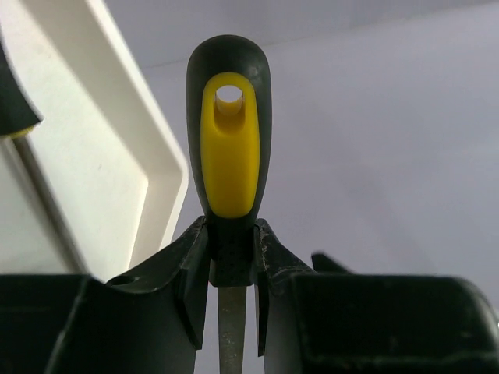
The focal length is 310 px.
Prompt: What's the actual width across the handle located at (229, 134)? [centimeters] Return JSON.
Response: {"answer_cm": 2.8}

Prompt: What depth would a depth sensor at the camera report for the handle located at (229, 134)? [centimeters] Return JSON.
Response: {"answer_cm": 9.7}

Prompt: Along its longest axis, how long is the handle located at (229, 134)? [centimeters] Return JSON.
Response: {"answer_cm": 7.1}

